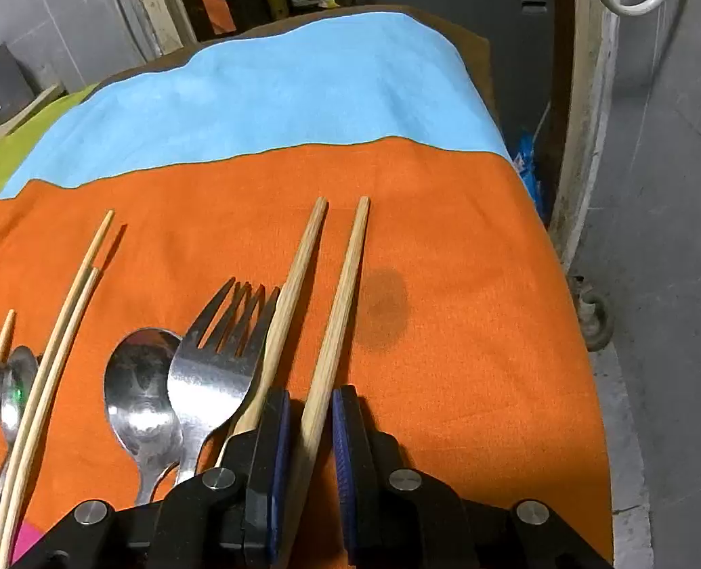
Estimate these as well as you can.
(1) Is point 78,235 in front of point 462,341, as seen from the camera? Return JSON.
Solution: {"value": false}
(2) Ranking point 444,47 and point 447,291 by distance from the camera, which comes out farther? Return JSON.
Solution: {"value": "point 444,47"}
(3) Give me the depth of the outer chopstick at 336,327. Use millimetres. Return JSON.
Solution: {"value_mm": 130}
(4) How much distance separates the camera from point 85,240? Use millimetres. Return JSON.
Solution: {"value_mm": 190}
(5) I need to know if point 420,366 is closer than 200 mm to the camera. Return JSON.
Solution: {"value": true}
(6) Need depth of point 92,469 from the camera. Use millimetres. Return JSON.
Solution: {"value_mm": 113}
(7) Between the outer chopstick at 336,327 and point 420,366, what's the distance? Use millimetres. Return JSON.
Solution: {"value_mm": 29}
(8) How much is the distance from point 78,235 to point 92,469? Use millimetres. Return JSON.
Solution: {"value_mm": 137}
